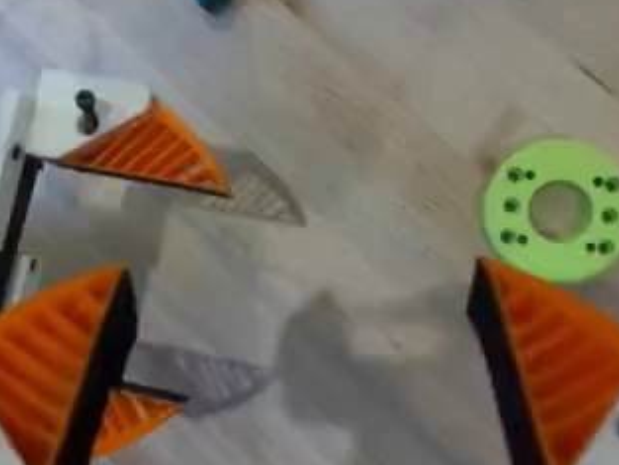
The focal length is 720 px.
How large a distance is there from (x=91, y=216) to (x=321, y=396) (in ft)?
0.666

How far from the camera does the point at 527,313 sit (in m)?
0.161

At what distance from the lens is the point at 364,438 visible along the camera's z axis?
475mm

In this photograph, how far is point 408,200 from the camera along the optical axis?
0.479 meters

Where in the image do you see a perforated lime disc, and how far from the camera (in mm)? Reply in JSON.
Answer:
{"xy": [558, 210], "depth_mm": 463}

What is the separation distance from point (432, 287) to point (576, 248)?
91 mm

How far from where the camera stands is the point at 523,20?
475mm

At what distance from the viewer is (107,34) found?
51.2cm

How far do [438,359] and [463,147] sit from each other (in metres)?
0.139

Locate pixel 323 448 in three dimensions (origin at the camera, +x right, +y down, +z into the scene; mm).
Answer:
(9, 142, 478)

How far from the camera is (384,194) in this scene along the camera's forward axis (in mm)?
481

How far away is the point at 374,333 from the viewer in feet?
1.566

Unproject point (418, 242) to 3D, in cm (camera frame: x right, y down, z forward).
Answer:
(7.1, 0.6, 47.7)

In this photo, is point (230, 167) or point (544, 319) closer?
point (544, 319)

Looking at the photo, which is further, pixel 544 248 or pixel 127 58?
pixel 127 58

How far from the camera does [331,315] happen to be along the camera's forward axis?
48.2cm

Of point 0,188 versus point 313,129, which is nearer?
point 0,188

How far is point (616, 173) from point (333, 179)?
0.574 feet
